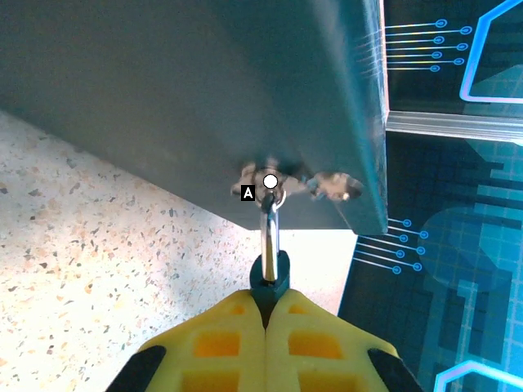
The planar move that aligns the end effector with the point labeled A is 0.1 cm to the right and 3.5 cm up.
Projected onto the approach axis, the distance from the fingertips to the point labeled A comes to 1.5 cm.
